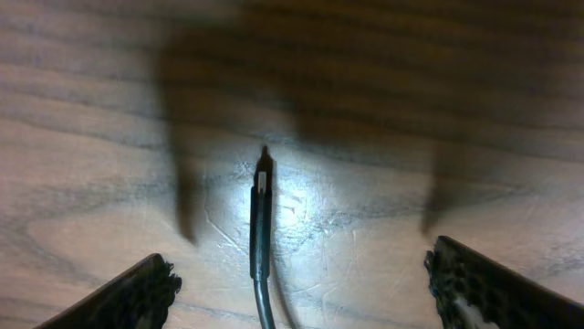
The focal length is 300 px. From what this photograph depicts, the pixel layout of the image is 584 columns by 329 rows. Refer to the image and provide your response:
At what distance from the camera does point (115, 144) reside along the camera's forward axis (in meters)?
0.092

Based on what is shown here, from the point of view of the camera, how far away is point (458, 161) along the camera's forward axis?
9.4cm

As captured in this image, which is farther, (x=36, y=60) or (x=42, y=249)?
(x=42, y=249)

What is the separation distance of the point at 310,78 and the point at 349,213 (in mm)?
48

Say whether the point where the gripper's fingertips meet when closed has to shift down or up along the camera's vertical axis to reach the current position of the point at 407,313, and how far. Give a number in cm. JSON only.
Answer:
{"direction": "down", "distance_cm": 3.0}

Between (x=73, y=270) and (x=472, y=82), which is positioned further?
(x=73, y=270)

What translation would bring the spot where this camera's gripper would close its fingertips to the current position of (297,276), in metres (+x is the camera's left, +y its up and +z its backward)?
(-0.003, -0.010, -0.022)

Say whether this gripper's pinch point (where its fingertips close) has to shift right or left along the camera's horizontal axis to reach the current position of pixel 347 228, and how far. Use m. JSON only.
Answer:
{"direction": "right", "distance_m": 0.021}

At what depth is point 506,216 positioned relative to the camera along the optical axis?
0.338 ft

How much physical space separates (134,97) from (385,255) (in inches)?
3.97

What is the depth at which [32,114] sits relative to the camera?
0.088m

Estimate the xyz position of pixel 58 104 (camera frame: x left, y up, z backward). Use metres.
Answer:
(0.068, 0.017, -0.086)

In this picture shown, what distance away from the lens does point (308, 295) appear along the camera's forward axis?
0.399 ft

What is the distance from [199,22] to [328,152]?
0.168 feet

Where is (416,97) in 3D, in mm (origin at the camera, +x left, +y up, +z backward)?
(-36, 19, -85)

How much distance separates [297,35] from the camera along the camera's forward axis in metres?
0.078

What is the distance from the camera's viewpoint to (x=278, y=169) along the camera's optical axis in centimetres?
9.6

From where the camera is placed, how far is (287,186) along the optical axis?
0.323 ft

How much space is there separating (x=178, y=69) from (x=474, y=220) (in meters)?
0.109

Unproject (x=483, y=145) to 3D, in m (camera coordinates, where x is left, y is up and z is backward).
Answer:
(-0.060, 0.005, -0.091)

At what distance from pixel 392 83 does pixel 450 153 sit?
3.0cm

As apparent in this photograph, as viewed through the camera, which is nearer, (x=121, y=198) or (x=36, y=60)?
(x=36, y=60)

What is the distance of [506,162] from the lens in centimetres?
9.4

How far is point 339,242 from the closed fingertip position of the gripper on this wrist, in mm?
24

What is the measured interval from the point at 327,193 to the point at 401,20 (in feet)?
0.180
